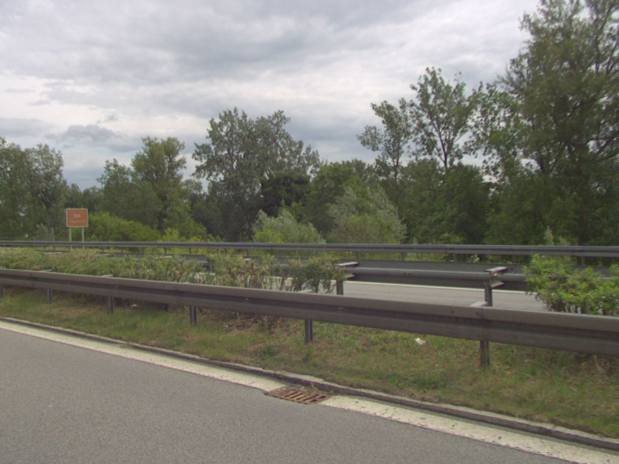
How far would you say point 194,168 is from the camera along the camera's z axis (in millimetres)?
70219

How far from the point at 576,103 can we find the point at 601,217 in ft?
28.0

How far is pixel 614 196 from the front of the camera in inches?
1660

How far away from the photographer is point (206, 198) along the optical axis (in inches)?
2622

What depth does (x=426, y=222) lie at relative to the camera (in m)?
52.6

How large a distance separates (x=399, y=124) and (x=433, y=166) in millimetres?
6132

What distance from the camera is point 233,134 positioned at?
6792cm

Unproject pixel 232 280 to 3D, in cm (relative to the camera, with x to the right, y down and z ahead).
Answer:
(-112, 68, 804)

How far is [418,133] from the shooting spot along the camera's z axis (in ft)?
193

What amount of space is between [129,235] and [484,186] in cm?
3377

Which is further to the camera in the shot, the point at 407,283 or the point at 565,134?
the point at 565,134

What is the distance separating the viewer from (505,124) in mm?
50154

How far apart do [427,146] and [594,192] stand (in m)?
22.7

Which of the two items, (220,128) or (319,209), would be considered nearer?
(319,209)

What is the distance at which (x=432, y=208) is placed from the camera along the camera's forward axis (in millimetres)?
62201

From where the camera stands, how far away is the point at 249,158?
67.1m

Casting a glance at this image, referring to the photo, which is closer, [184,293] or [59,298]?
[184,293]

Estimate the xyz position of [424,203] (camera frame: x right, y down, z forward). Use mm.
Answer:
(12043, -2987, 62035)

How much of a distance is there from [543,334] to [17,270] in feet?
29.2

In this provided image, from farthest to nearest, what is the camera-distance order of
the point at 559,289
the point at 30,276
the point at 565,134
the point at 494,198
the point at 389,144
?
the point at 389,144
the point at 494,198
the point at 565,134
the point at 30,276
the point at 559,289

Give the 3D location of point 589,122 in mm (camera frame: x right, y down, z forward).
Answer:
(17939, -6933, 39138)

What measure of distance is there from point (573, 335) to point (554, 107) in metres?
41.0

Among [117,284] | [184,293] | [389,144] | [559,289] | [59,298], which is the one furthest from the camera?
[389,144]
